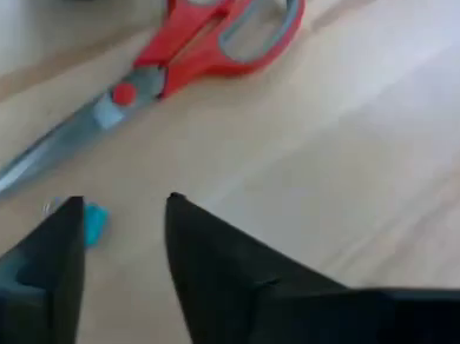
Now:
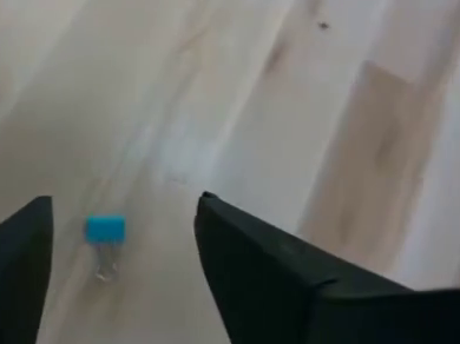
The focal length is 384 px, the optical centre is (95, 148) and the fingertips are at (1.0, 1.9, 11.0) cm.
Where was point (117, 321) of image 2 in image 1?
out of view
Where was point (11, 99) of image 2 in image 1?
[300, 137]
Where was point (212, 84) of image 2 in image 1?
out of view
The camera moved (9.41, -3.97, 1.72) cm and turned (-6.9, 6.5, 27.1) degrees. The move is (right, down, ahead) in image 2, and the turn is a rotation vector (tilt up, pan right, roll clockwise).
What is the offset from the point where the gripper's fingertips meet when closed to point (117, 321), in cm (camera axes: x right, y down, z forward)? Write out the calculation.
Match in image 1: out of view, so can't triangulate
Depth ≈ 15.1 cm
Right of the camera = (x - centre x) × depth / focal length = (117 - 95) × 15.1 / 384 = 0.9 cm
Down from the camera = (y - centre y) × depth / focal length = (321 - 148) × 15.1 / 384 = 6.8 cm
Offset = (right, down, depth) - fingertips = (0.9, 6.8, 15.1) - (1.0, 1.9, 11.0) = (-0.1, 4.9, 4.1) cm
Would the fingertips close on that exact spot? no
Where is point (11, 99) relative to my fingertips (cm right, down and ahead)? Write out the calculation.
Match in image 1: (300, 137)
Lens distortion: small
Corrected for the turn = (300, 137) rotated by (6.9, -6.5, -27.1) degrees = (216, 13)
Parallax in x = 216 - 11 = 205 px
Pixels from centre = 216 - 95 = 121 px
Depth = (focal length × move right - pixels from centre × move ahead) / parallax = (384 × 9.41 - 121 × 1.72) / 205 = (3613.44 - 208.12) / 205 = 3405.32 / 205 = 16.6 cm
Right of the camera = (x - centre x) × depth / focal length = (11 - 95) × 16.6 / 384 = -3.6 cm
Down from the camera = (y - centre y) × depth / focal length = (99 - 148) × 16.6 / 384 = -2.1 cm
Offset = (right, down, depth) - fingertips = (-3.6, -2.1, 16.6) - (1.0, 1.9, 11.0) = (-4.6, -4.0, 5.6) cm
Would the fingertips close on that exact spot? no
